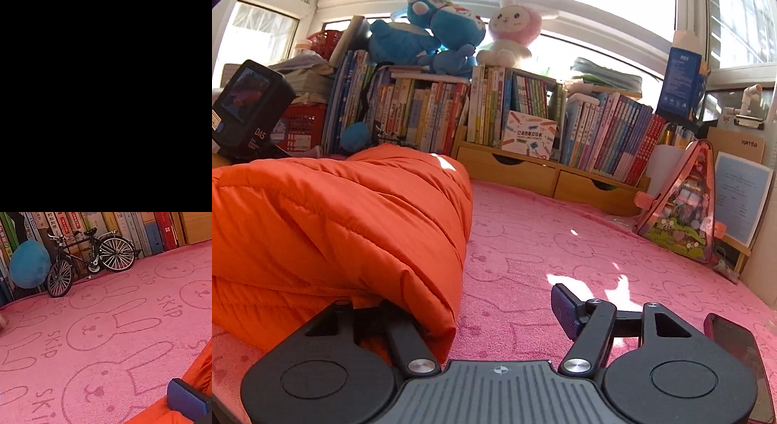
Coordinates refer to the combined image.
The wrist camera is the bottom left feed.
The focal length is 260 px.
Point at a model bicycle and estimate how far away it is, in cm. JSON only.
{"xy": [89, 261], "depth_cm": 43.4}
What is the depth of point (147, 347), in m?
0.232
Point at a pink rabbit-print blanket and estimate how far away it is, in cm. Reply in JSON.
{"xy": [85, 341], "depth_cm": 27.5}
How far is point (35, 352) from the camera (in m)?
0.292
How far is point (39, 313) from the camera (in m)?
0.387
